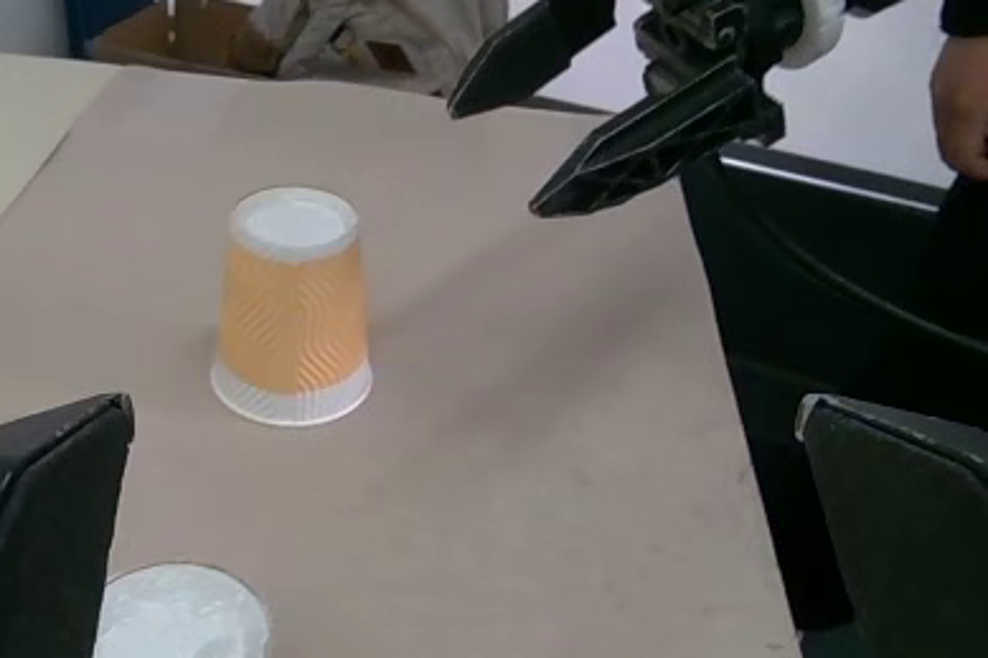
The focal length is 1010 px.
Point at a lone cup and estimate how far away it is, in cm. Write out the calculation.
Position in the image: (295, 306)
Endpoints: (292, 189), (292, 425)
Span in pixels = 425 - 189 = 236 px
Actual span ≈ 10.0 cm
Distance from the camera = focal length · actual span / span in pixels = 1010 · 10.0 / 236 = 42.8 cm
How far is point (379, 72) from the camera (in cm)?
121.4
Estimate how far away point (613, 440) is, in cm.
43.8
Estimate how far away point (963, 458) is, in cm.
7.7
